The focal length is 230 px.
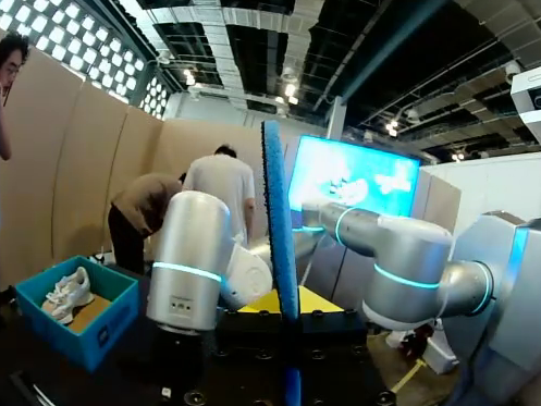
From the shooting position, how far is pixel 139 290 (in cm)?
84.3

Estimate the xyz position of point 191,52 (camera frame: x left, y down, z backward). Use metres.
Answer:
(2.598, -4.616, -5.757)

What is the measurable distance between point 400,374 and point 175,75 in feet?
31.457

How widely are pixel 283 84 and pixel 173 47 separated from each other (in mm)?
3814

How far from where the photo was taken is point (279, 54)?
5472mm

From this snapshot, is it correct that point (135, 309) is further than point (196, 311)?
Yes

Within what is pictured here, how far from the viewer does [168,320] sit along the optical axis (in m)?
0.230

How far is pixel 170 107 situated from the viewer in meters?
8.079

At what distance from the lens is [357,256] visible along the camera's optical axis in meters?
2.155

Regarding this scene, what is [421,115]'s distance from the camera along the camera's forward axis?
19.034 ft

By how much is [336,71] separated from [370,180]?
5287mm

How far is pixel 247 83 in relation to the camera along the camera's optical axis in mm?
7198

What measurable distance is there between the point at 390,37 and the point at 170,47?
5.966 m

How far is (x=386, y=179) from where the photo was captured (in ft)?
5.503

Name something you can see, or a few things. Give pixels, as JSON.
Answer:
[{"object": "insole", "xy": [279, 236]}]

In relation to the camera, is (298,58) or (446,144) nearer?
(298,58)

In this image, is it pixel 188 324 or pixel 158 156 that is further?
pixel 158 156

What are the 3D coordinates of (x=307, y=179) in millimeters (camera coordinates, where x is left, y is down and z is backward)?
(-306, -199, -1889)
